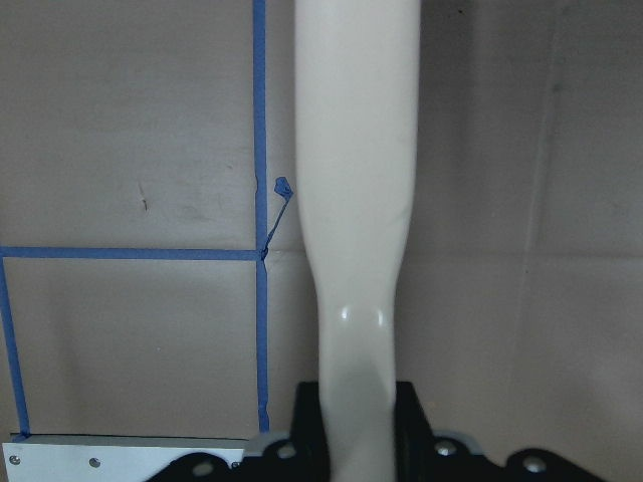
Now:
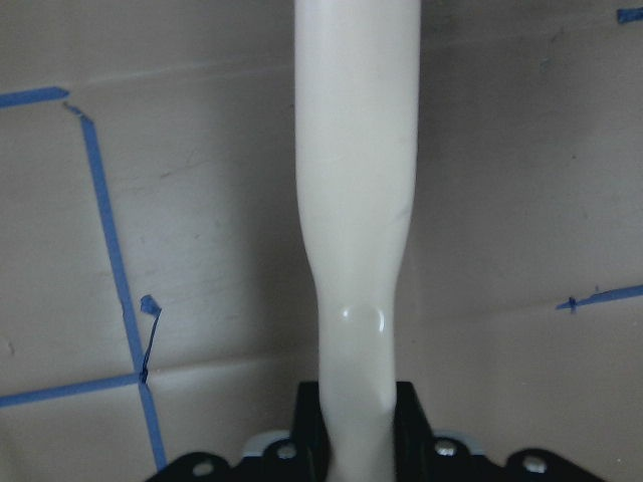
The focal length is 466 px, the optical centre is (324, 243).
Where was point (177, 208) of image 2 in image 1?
hidden
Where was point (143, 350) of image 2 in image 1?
[268, 230]
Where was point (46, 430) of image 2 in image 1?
[163, 289]
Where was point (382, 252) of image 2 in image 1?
moved
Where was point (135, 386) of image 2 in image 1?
[253, 262]
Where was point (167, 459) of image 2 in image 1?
[267, 337]
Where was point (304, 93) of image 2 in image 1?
moved
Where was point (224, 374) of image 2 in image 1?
hidden
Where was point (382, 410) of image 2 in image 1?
moved
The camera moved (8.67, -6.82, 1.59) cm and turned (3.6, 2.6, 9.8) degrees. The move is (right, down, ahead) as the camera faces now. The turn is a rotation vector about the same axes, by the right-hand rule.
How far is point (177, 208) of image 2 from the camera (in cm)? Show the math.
Match in image 1: hidden, so can't triangulate
Estimated depth ≈ 38.4 cm
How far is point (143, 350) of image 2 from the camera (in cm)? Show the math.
Match in image 1: (268, 230)
Lens distortion: small
Corrected for the turn = (268, 230) rotated by (-3.6, -2.6, -9.8) degrees = (248, 271)
Shift in x = 248 - 143 = 105 px
Pixels from centre = 248 - 324 = -76 px
Depth = (focal length * move right - pixels from centre * move ahead) / shift = (466 * 8.67 - (-76) * 1.59) / 105 = (4040.22 - (-120.84)) / 105 = 4161.06 / 105 = 39.6 cm
